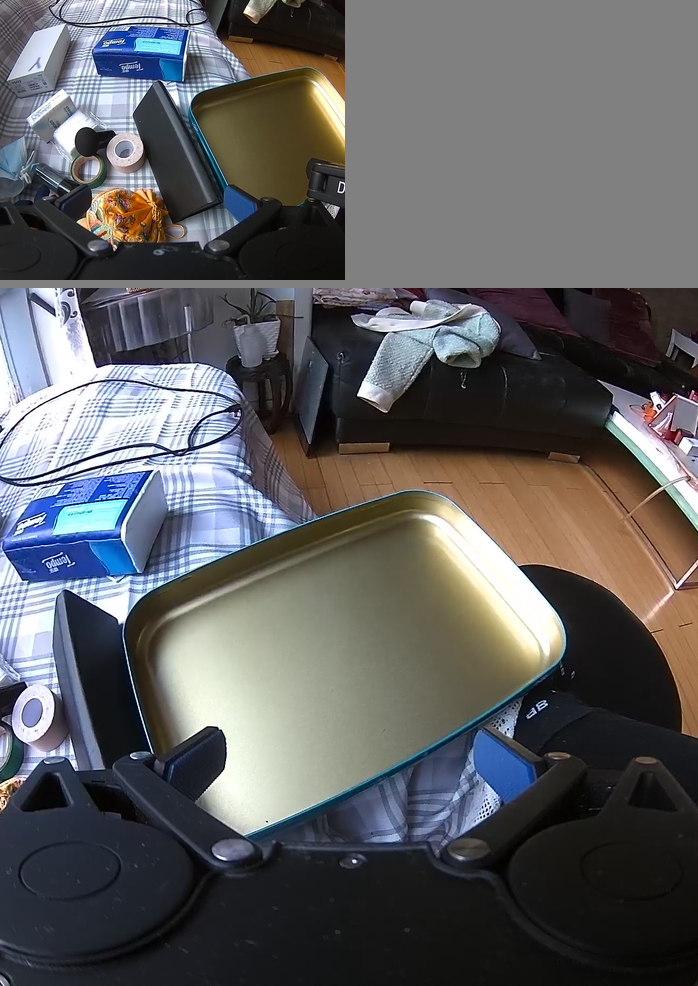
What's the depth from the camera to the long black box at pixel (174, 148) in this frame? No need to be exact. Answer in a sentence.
It's about 22 cm away.
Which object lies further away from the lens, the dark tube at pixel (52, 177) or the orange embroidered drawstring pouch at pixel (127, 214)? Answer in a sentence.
The dark tube is farther.
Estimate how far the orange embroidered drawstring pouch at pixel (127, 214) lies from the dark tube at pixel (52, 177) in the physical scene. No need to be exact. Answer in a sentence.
It comes to 12 cm.
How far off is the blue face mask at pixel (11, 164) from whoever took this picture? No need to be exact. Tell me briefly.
Maybe 21 cm.
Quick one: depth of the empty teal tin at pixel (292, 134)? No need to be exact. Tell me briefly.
Looks like 30 cm.
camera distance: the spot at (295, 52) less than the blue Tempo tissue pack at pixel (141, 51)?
no
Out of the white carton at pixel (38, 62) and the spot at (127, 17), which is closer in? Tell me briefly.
The white carton at pixel (38, 62), it seems.
